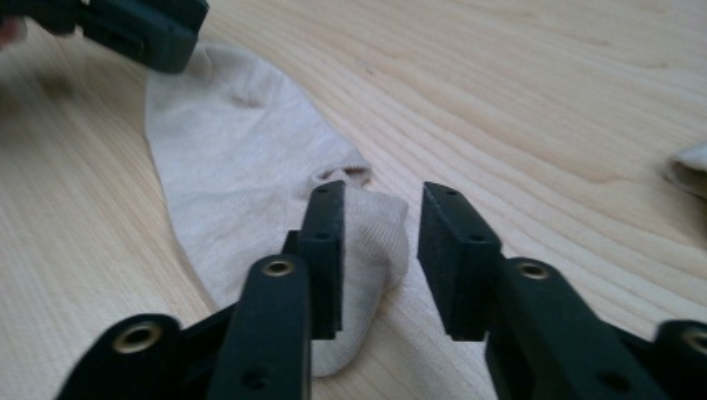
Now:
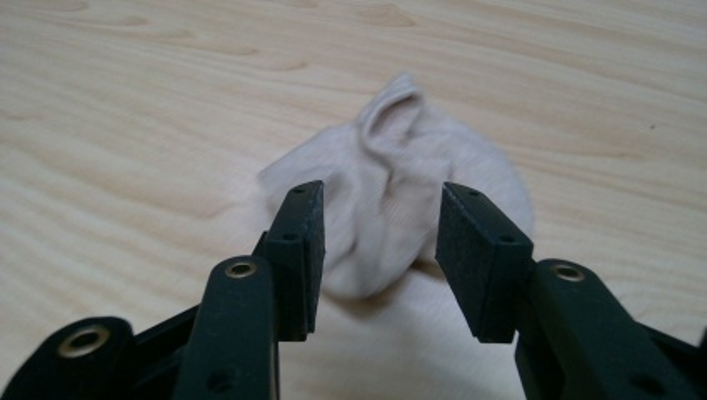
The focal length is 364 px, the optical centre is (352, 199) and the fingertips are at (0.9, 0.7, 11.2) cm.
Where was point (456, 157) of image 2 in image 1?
out of view
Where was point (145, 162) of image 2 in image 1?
[519, 118]
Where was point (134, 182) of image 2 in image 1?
[513, 132]
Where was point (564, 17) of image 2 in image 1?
out of view
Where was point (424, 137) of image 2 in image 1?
out of view
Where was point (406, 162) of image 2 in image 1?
out of view
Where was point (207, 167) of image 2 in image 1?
[584, 137]
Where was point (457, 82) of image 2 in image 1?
out of view
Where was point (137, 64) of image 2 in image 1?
[489, 32]
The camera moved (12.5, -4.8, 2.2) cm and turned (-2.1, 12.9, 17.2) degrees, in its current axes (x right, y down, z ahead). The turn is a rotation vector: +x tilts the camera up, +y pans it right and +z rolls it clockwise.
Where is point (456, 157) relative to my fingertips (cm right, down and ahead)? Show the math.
Same point in image 1: out of view, so can't triangulate
Depth: about 16.4 cm
Right of the camera = (x - centre x) * depth / focal length = (456 - 352) * 16.4 / 364 = 4.7 cm
Down from the camera = (y - centre y) * depth / focal length = (157 - 199) * 16.4 / 364 = -1.9 cm
Offset = (right, down, depth) - fingertips = (4.7, -1.9, 16.4) - (0.9, 0.7, 11.2) = (3.8, -2.6, 5.2) cm
Would closing now pinch that exact spot? no
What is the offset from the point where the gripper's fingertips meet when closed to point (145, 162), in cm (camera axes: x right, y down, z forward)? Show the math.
Same point in image 1: (519, 118)
Lens distortion: small
With the camera's turn undone = (519, 118) rotated by (2.1, -12.9, -17.2) degrees = (399, 78)
Disparity in x = 399 - 145 = 254 px
Pixels from centre = 399 - 352 = 47 px
Depth = (focal length * move right - pixels from centre * move ahead) / disparity = (364 * 12.5 - 47 * 2.2) / 254 = (4550 - 103.4) / 254 = 4446.6 / 254 = 17.5 cm
Right of the camera = (x - centre x) * depth / focal length = (145 - 352) * 17.5 / 364 = -10.0 cm
Down from the camera = (y - centre y) * depth / focal length = (162 - 199) * 17.5 / 364 = -1.8 cm
Offset = (right, down, depth) - fingertips = (-10.0, -1.8, 17.5) - (0.9, 0.7, 11.2) = (-10.9, -2.5, 6.3) cm
Would closing now pinch that exact spot? no
